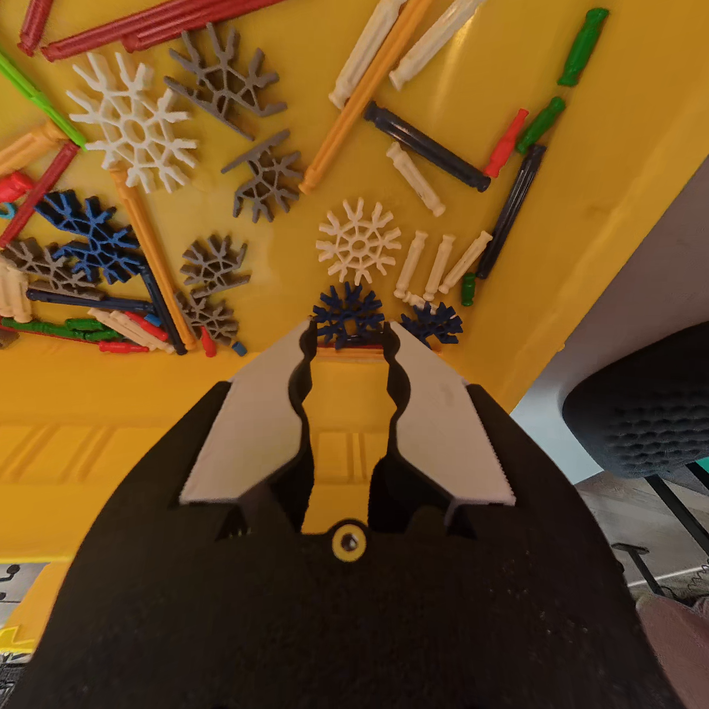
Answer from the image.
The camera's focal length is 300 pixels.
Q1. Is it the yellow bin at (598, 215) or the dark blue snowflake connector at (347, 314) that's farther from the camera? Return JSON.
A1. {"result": "dark blue snowflake connector"}

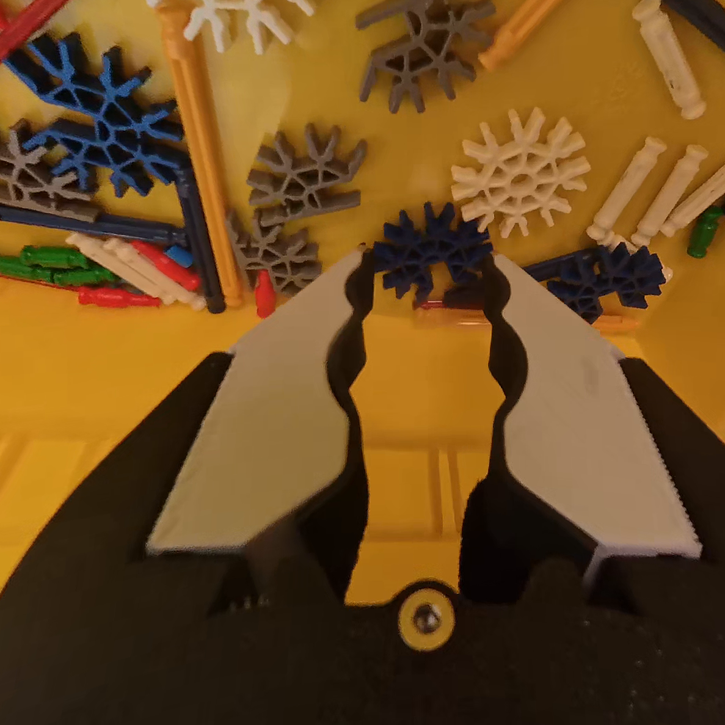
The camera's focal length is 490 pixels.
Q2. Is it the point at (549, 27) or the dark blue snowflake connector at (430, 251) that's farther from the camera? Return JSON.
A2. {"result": "dark blue snowflake connector at (430, 251)"}

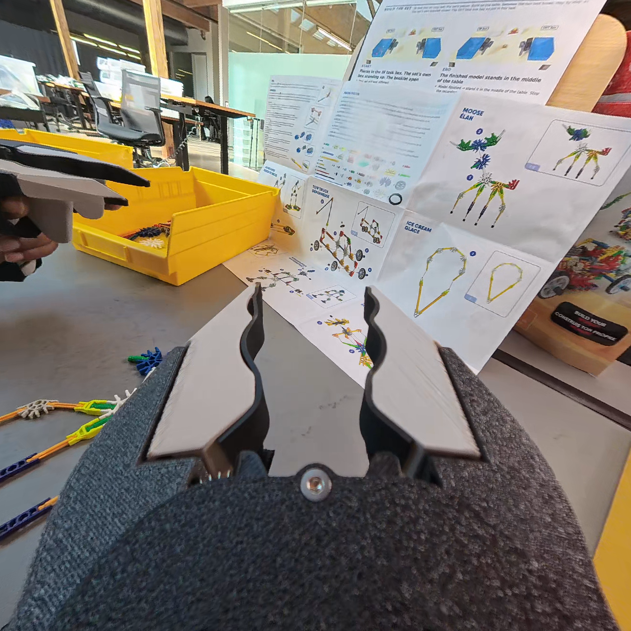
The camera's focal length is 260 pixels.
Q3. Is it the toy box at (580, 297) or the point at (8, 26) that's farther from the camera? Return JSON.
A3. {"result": "point at (8, 26)"}

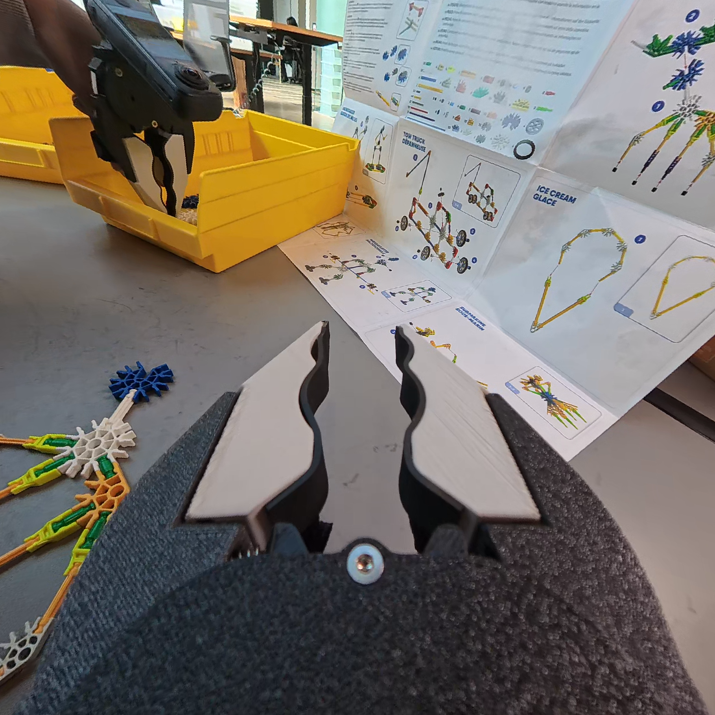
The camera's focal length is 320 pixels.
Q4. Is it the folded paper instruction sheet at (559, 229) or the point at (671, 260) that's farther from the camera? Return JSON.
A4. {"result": "folded paper instruction sheet at (559, 229)"}

